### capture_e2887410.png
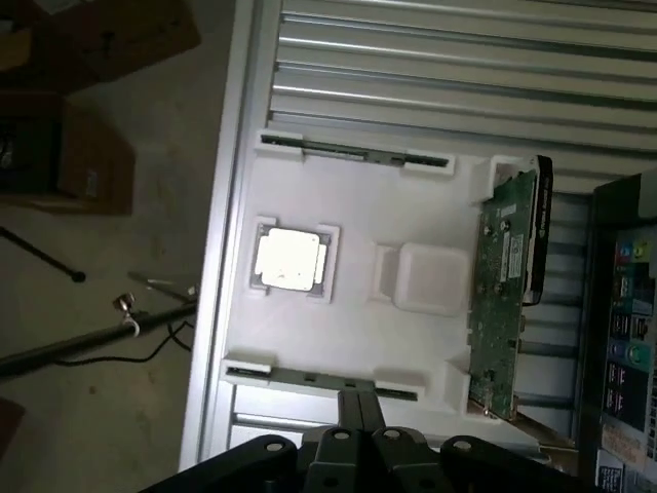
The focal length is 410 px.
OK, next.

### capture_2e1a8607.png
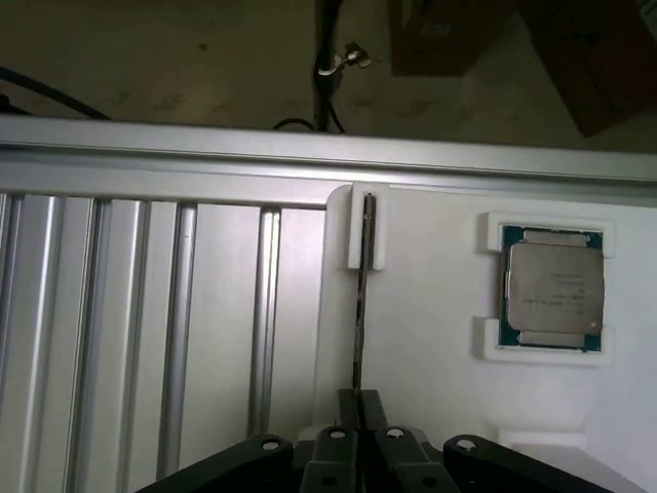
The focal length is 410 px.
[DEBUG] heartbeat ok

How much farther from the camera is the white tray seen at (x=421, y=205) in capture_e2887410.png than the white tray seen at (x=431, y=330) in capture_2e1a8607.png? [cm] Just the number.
12.3

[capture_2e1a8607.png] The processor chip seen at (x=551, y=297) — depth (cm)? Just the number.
17.2

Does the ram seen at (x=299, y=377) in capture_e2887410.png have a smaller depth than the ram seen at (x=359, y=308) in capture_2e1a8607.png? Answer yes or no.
No

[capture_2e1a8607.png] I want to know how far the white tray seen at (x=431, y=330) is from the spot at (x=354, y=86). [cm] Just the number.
101.9

